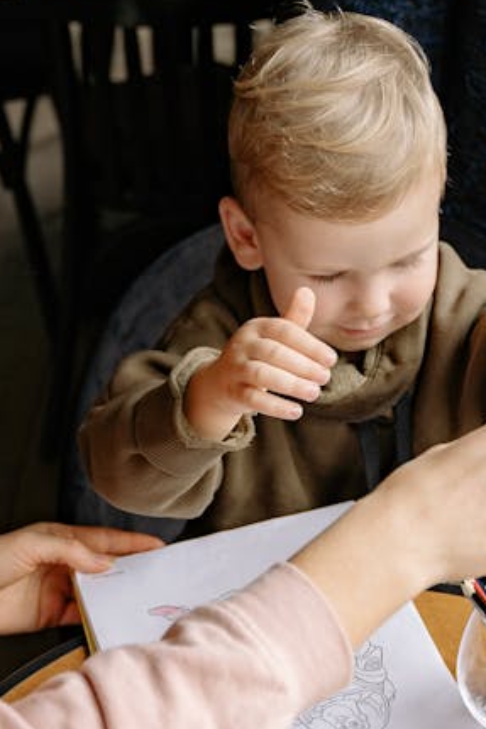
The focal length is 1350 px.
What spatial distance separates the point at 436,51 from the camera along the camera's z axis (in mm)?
1668

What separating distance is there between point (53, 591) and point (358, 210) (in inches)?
17.3

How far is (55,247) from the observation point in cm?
324

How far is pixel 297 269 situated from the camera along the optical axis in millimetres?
1180

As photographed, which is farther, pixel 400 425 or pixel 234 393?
pixel 400 425

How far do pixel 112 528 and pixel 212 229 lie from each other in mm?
369

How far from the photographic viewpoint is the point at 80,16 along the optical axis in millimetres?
2246

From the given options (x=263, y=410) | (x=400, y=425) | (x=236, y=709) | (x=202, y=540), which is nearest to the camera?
(x=236, y=709)

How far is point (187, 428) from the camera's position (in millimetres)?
1113

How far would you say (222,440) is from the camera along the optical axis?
112cm

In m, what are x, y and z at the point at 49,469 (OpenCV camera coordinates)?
(-0.37, 0.20, 2.61)

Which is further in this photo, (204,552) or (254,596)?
(204,552)

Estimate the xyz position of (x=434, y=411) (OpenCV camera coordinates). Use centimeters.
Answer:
(20, 5, 139)

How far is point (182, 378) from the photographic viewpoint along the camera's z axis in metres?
1.13

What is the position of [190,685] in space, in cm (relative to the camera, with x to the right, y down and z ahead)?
(-3, 17, 70)

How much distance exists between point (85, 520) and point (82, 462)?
0.21 ft

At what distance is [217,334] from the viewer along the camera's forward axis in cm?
135

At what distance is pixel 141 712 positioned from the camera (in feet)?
2.30

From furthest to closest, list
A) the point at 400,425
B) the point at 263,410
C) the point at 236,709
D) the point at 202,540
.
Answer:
the point at 400,425 → the point at 202,540 → the point at 263,410 → the point at 236,709

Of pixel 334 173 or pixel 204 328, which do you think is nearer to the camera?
pixel 334 173

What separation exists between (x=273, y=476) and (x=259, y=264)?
273 millimetres

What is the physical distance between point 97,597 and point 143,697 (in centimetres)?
43

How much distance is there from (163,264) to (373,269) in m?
0.37
